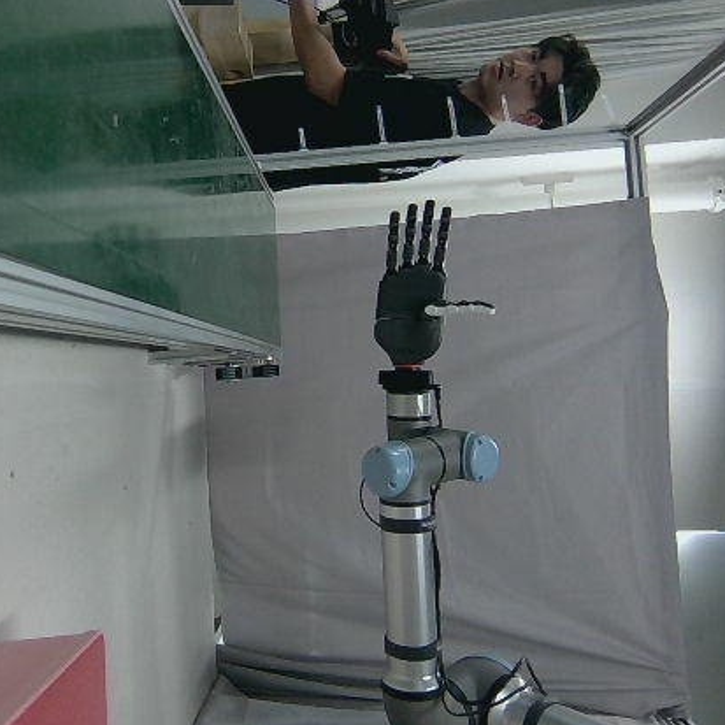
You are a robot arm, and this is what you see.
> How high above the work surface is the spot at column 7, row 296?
roughly 0.0 inches
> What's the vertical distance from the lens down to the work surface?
roughly 5.3 inches
